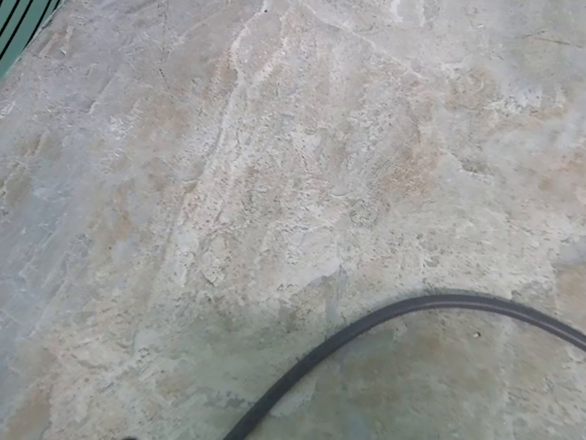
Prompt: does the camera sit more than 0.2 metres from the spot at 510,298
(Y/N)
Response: N

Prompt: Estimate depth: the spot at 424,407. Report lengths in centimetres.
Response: 15.7 centimetres

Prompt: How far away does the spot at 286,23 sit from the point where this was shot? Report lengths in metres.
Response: 0.271 metres

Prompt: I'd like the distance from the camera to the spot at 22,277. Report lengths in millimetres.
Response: 212 millimetres

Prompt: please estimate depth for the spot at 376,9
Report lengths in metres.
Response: 0.266 metres

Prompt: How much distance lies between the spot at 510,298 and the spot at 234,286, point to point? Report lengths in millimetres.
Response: 113 millimetres

